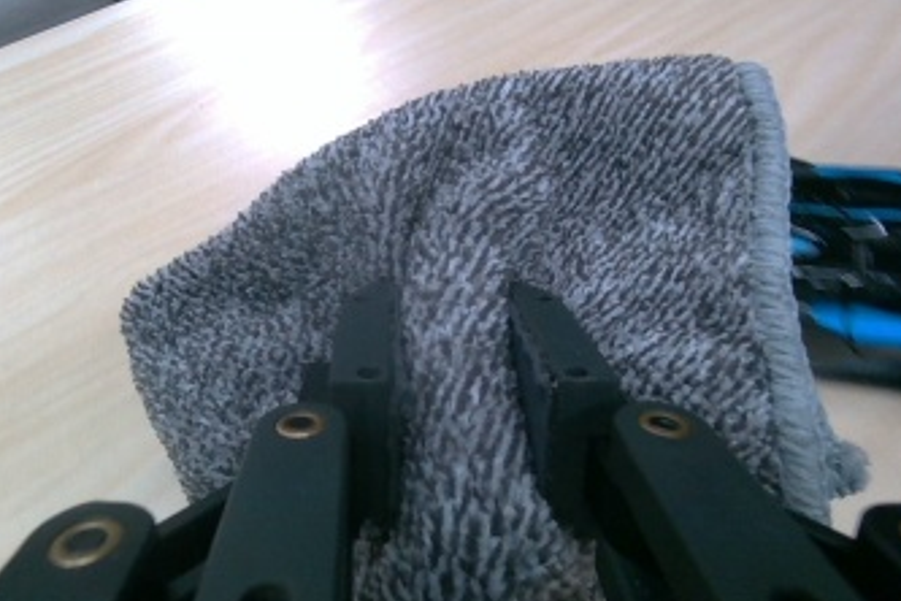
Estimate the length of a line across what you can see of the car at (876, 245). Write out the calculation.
Real span ≈ 6.1 cm
Endpoints: (876, 169), (876, 383)
Span in the image = 383 - 169 = 214 px
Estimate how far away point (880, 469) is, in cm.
15.3
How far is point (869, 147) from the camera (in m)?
0.212
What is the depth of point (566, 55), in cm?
25.0
